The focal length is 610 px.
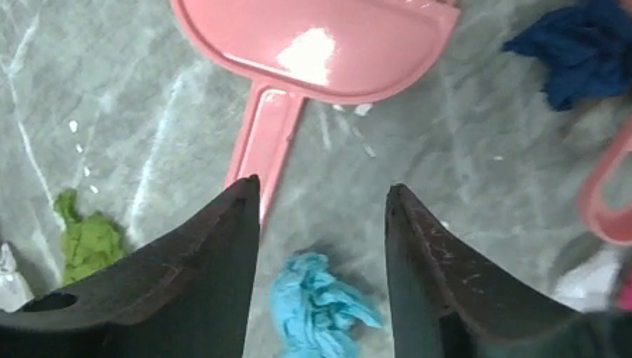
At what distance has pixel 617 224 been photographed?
20.9cm

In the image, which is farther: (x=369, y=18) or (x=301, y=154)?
(x=301, y=154)

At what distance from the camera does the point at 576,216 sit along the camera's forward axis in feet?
0.831

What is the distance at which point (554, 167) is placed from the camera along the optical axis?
9.84 inches

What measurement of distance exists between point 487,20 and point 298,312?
0.460 feet

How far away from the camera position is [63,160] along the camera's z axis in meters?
0.274

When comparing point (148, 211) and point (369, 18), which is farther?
point (148, 211)

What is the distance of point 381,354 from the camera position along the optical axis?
27.7 cm

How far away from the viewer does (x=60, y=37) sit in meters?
0.262

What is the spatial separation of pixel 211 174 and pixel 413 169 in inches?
3.44

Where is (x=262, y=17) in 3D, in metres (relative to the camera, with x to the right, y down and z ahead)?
(-0.022, -0.066, 0.244)

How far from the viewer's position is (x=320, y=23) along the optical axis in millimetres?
241

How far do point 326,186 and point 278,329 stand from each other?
0.062 m

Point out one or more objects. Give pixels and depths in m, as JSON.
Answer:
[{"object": "pink brush", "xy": [313, 21], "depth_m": 0.242}, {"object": "table", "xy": [37, 63], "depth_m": 0.266}, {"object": "paper scraps", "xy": [313, 315], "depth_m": 0.250}]

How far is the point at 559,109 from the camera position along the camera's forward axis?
0.234 metres

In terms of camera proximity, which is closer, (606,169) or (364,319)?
(606,169)

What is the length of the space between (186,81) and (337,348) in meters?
0.128

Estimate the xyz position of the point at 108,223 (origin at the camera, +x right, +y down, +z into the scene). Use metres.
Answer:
(-0.092, 0.019, 0.277)
